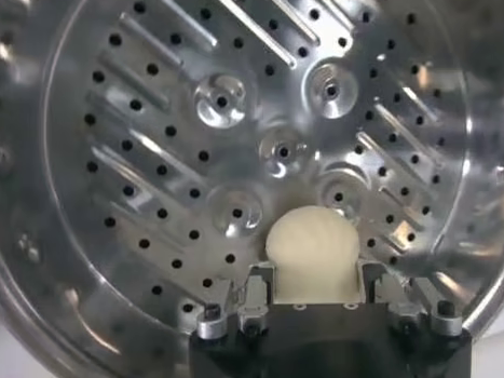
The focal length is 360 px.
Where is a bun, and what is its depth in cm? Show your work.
Position in the image: (310, 248)
Edges: (268, 259), (360, 252)
Apparent size = sqrt((360 - 268)^2 + (259 - 252)^2) = 92 px
Real size: about 6.0 cm
Distance from the camera = focal length * real size / apparent size = 360 * 6.0 / 92 = 23.5 cm
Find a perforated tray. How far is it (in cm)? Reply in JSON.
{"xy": [276, 113], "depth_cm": 22.9}
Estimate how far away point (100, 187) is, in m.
0.21
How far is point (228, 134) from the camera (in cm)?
22.4
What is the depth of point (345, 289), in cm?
22.5
